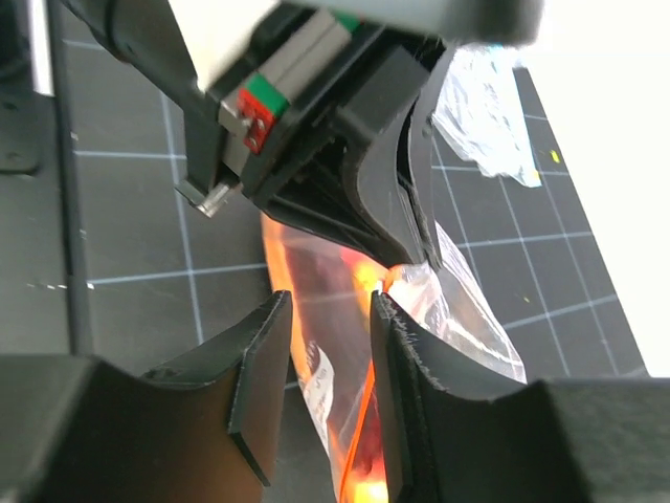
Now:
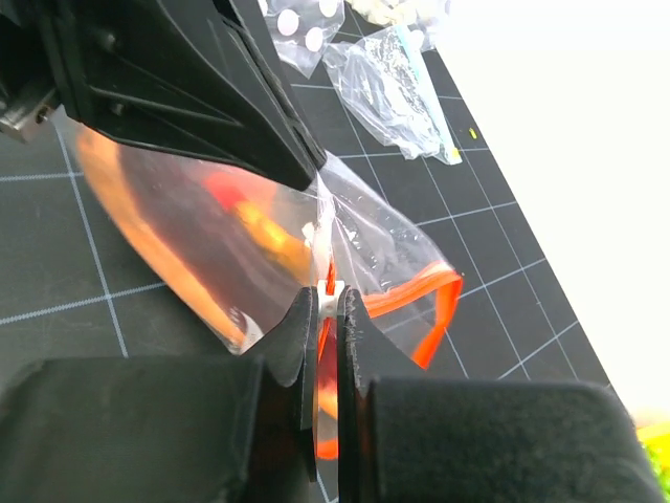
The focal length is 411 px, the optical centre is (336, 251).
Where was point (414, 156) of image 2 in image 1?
[491, 174]
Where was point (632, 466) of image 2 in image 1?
on the gripper
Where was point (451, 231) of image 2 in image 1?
[520, 254]
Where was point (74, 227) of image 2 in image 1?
[169, 205]
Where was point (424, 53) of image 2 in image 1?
[515, 71]
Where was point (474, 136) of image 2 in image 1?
[556, 160]
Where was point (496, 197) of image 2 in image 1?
[571, 225]
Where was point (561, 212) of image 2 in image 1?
[642, 250]
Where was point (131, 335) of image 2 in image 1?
[206, 311]
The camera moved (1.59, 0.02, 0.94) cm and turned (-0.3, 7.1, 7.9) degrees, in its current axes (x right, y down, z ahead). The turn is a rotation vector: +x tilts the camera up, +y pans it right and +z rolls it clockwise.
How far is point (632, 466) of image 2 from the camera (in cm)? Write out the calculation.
Same point in image 1: it moves with the camera, so can't triangulate
Depth ≈ 2.9 cm
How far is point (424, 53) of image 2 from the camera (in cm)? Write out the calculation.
Same point in image 1: (515, 71)
Lens distortion: small
Without the rotation = (515, 71) rotated by (0.3, -7.1, -7.9) degrees = (433, 57)
Disparity in x = 433 - 424 = 9 px, too small to triangulate
Depth ≈ 70.9 cm
